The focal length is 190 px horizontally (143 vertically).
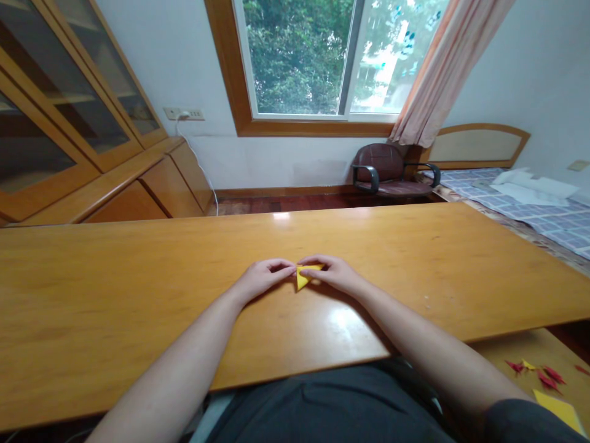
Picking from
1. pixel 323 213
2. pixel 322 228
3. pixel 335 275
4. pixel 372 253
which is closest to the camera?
pixel 335 275

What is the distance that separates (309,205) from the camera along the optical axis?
1.898 meters

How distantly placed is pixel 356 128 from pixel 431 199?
977 millimetres

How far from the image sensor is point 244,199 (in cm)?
198.9

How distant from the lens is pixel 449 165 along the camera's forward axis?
5.464ft

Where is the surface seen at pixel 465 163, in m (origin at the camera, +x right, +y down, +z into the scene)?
(1.582, -0.709, 1.656)

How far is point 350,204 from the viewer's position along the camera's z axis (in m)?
1.880

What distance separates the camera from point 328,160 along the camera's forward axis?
1.786 metres

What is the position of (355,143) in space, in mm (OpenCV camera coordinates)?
(546, -922, 1679)

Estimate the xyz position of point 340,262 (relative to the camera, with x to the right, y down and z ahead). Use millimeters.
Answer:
(92, 109, 379)

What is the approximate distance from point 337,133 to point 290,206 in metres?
0.928

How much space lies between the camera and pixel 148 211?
0.977 m

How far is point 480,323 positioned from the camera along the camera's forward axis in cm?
33.2

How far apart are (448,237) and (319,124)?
146.9 centimetres

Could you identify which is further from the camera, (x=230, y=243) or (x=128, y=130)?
(x=128, y=130)

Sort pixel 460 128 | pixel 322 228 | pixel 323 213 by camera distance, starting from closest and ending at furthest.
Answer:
1. pixel 322 228
2. pixel 323 213
3. pixel 460 128

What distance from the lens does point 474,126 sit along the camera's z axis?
1427 mm

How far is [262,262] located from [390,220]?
1.459ft

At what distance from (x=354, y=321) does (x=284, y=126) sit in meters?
1.688

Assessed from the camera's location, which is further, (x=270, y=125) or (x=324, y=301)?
(x=270, y=125)

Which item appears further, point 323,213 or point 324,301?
point 323,213

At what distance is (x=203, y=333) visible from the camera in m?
0.287

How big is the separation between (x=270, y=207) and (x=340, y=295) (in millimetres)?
1589
